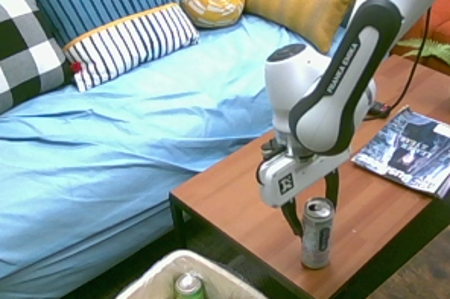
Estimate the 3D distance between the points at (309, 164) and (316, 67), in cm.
19.3
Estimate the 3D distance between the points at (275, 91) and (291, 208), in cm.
22.2
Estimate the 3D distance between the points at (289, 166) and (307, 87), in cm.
14.4
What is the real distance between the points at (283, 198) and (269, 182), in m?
0.046
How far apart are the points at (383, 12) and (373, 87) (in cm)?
19.4
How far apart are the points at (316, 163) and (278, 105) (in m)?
0.147
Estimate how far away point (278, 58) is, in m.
0.951
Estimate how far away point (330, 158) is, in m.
1.085
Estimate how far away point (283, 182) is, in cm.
102.0
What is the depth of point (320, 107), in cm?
85.5
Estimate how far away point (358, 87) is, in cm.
82.6
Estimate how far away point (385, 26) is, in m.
0.784
